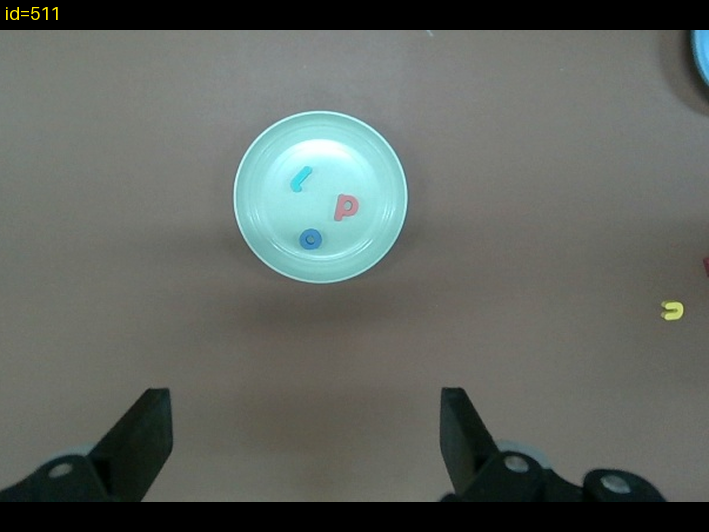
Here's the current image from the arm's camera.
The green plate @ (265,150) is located 39 centimeters from the end effector's fingertips.
